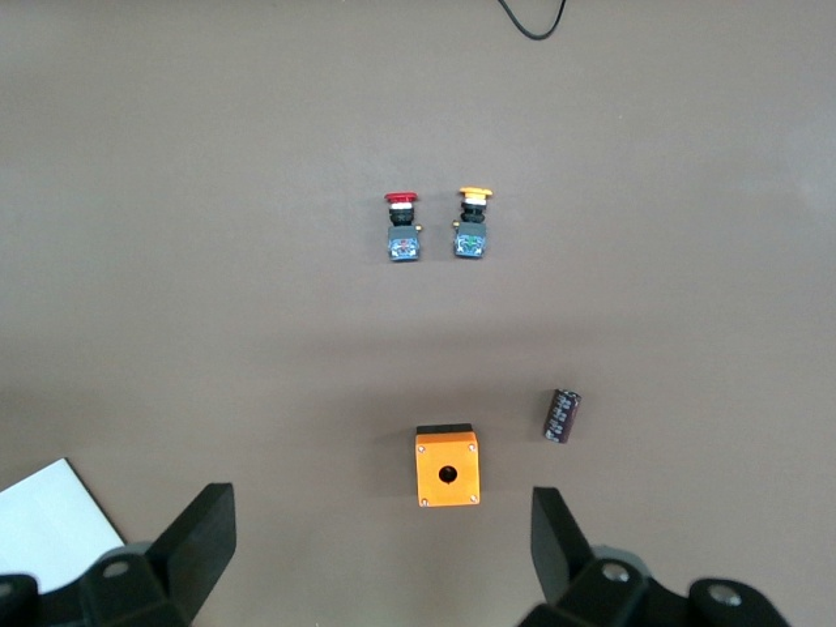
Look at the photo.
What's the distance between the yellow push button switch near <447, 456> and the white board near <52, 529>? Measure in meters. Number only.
0.464
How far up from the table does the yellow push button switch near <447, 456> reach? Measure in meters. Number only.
0.062
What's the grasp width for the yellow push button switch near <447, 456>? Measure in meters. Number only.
0.070
